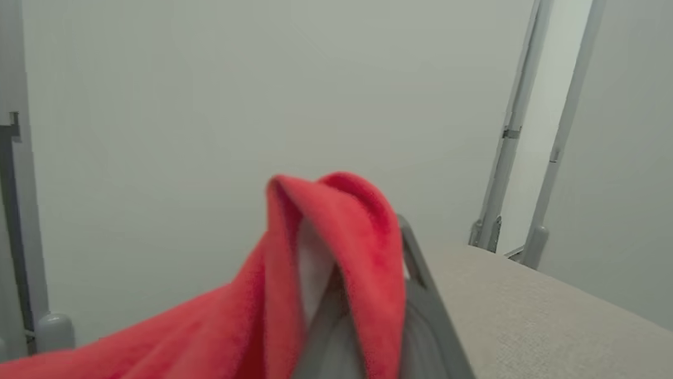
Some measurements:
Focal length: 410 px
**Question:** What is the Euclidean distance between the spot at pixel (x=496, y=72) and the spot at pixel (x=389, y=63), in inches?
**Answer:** approx. 13.3 in

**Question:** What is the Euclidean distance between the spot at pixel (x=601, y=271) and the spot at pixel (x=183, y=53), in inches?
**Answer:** approx. 36.5 in

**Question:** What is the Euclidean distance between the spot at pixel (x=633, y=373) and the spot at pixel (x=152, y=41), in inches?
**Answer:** approx. 25.6 in

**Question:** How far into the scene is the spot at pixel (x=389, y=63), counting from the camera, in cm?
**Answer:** approx. 75.5 cm

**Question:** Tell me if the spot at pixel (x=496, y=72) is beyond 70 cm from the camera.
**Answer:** yes

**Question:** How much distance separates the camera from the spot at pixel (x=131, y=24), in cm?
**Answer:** approx. 51.4 cm

